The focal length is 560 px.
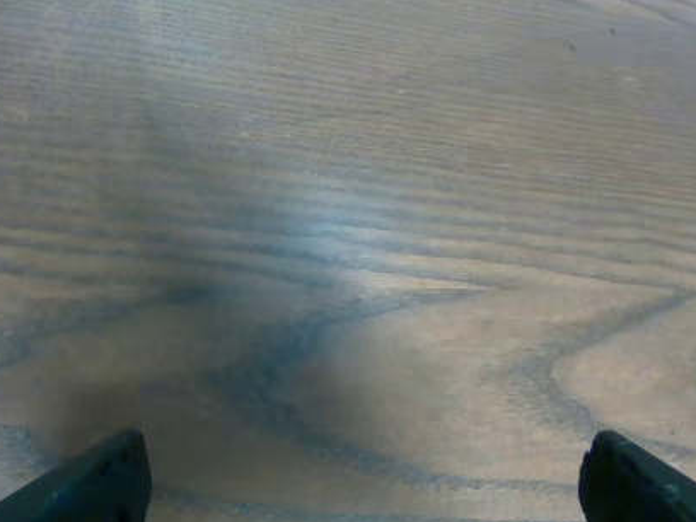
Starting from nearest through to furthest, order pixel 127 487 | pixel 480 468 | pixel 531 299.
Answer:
pixel 127 487 → pixel 480 468 → pixel 531 299

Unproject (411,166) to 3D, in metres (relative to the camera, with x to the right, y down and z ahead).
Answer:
(0.028, -0.041, 0.240)

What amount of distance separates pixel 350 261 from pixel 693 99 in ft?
0.79

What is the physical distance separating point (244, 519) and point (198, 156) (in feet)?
0.43

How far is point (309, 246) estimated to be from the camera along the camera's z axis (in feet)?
0.70

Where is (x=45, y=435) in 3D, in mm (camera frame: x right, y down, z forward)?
(-90, 52, 166)

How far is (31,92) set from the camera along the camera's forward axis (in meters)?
0.21

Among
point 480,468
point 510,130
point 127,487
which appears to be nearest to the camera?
point 127,487

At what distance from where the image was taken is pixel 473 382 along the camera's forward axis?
20.8cm

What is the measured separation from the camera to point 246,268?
20.2 cm

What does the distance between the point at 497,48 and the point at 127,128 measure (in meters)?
0.19

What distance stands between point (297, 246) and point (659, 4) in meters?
0.30

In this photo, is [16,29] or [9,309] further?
[16,29]

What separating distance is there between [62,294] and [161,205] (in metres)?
0.04

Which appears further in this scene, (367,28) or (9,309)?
(367,28)

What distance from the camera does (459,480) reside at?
0.632ft

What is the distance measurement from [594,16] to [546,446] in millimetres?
252

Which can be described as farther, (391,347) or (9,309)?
(391,347)

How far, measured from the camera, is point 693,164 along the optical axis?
0.958 feet

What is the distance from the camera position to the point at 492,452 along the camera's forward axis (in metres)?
0.20

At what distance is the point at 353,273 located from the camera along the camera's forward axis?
21.3 centimetres

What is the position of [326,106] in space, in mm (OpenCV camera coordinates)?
(-9, -67, 240)

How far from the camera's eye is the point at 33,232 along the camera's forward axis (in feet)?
0.61
